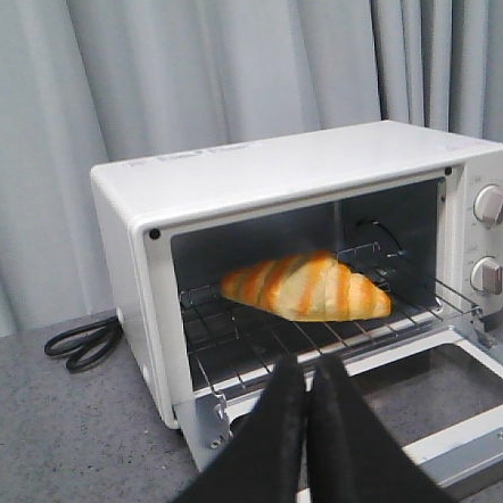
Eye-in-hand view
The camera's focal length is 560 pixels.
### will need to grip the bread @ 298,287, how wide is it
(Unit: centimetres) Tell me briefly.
To grasp the bread @ 298,287, the gripper must open about 5.7 cm.

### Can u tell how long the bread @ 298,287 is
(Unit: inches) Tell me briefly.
The maximum extent of the bread @ 298,287 is roughly 5.6 in.

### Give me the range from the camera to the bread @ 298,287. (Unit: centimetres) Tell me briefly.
The estimated depth of the bread @ 298,287 from the camera is 47.2 cm.

